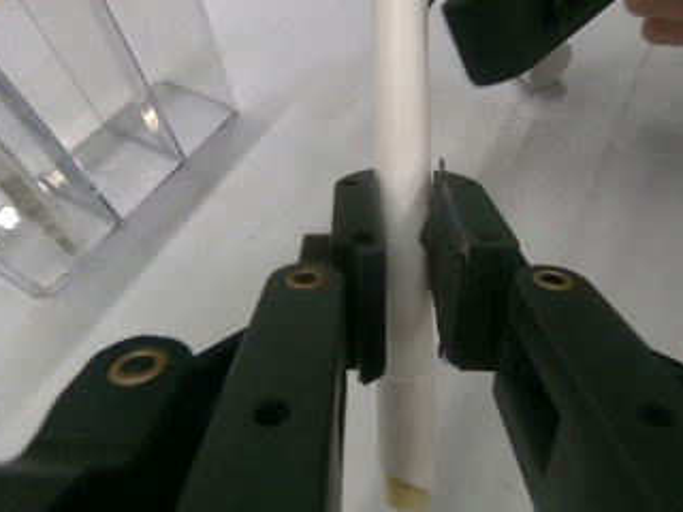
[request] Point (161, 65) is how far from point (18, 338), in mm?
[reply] 119
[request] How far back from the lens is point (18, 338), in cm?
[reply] 18
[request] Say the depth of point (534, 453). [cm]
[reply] 7
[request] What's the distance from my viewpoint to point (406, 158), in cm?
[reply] 9
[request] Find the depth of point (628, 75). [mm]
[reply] 237
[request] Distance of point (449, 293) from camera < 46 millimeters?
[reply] No
